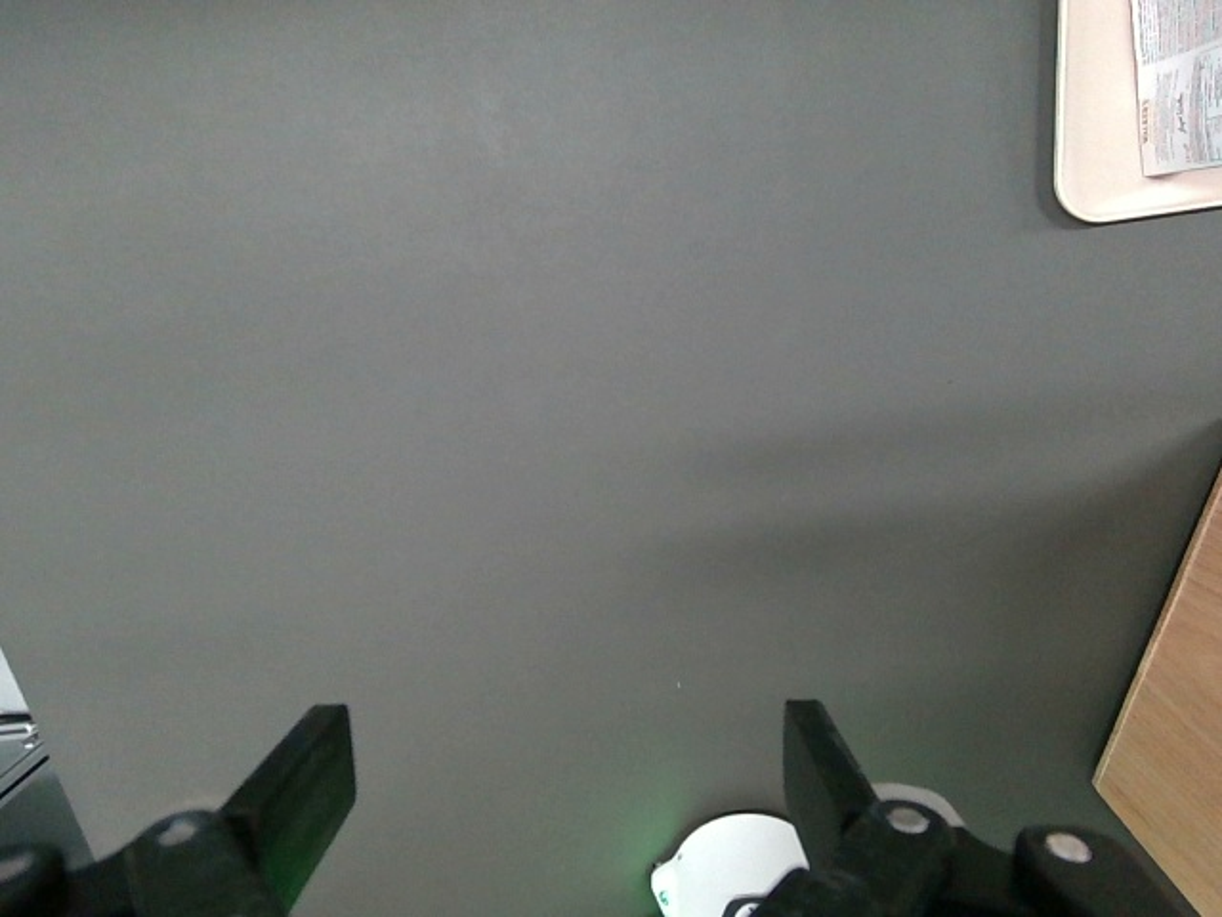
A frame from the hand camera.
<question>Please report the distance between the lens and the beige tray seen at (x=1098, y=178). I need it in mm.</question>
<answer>It's about 531 millimeters away.</answer>
